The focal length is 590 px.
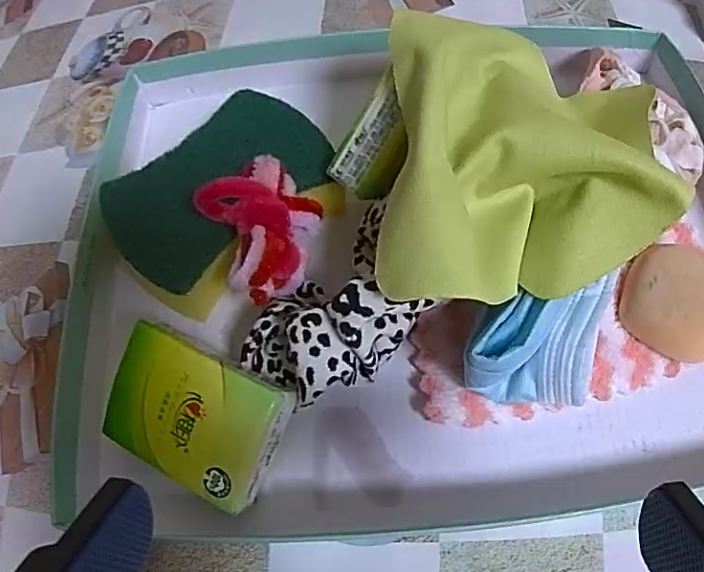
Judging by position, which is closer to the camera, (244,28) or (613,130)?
(613,130)

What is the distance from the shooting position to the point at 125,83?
281mm

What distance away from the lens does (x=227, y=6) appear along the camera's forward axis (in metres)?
0.354

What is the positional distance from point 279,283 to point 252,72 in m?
0.147

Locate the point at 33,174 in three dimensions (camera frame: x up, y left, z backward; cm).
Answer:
(6.6, 18.6, -30.4)

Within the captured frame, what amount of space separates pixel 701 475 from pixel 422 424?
115mm

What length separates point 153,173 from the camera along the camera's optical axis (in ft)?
0.810

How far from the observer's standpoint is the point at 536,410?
213 mm

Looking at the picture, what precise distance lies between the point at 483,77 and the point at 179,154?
0.444 feet

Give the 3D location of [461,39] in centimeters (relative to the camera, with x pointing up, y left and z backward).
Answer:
(9.0, -3.9, -19.9)

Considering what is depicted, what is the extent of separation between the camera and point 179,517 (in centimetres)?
20.7

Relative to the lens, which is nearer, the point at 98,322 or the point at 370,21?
the point at 98,322

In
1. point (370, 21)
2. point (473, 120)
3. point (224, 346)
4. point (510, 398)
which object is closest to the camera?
point (473, 120)

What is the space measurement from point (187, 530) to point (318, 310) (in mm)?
98

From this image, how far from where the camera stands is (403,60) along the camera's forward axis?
198mm

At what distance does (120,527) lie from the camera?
0.091 meters

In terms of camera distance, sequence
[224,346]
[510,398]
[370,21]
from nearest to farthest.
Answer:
[510,398]
[224,346]
[370,21]

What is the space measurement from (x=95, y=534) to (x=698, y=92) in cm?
30.8

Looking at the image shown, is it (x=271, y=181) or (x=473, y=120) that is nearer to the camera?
(x=473, y=120)

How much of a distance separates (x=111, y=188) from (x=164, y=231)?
4.0 cm

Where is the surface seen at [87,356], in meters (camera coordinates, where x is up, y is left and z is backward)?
(-0.028, 0.111, -0.228)

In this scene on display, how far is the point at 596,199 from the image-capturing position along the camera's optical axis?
18.3 cm

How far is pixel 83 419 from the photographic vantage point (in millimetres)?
216
